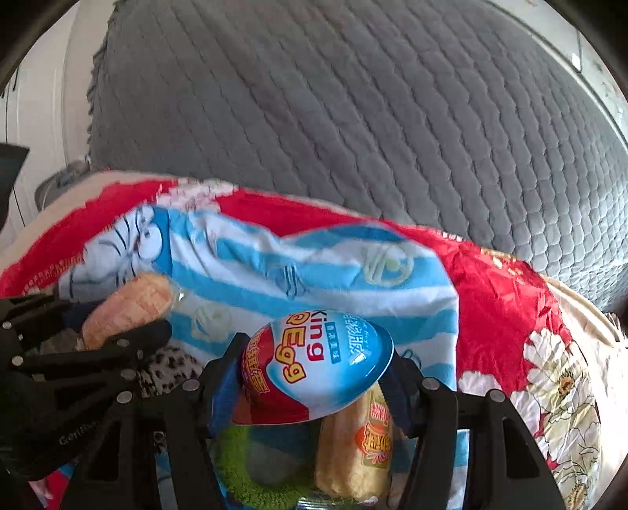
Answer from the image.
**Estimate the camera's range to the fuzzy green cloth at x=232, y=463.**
Roughly 87 mm.

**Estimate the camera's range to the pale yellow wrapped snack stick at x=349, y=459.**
Roughly 81 mm.

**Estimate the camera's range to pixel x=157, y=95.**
Roughly 313 mm.

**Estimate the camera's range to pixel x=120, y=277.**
Roughly 170 mm.

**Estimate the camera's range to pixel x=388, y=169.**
Roughly 348 mm.

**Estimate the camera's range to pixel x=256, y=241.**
Roughly 193 mm.

